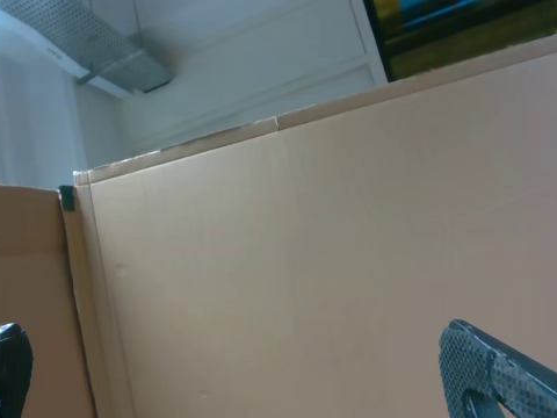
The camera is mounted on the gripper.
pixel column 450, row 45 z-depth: 2.5m
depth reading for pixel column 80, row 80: 2.6m
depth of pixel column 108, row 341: 0.8m
